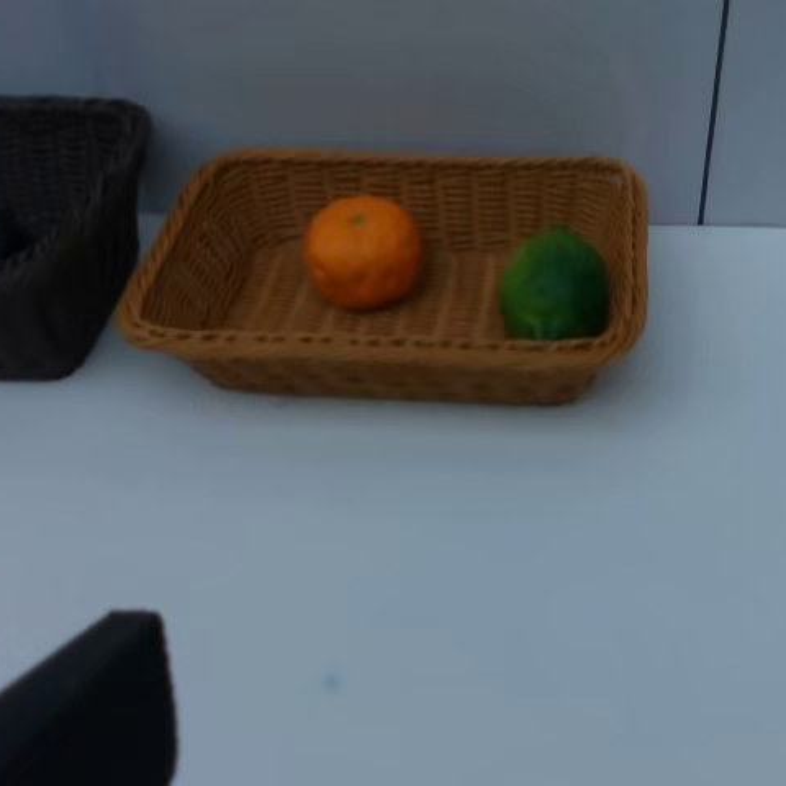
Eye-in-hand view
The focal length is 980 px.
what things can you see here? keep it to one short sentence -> a brown wicker basket, an orange citrus fruit, a green fruit or vegetable, part of a dark basket and a black gripper part.
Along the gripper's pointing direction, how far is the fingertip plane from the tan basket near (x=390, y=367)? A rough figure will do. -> ~407 mm
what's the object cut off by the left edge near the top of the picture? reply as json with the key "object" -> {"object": "dark woven basket"}
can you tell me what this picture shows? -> a brown wicker basket with an orange fruit and a green item in it sits on a pale surface against a grey wall, next to a darker basket.
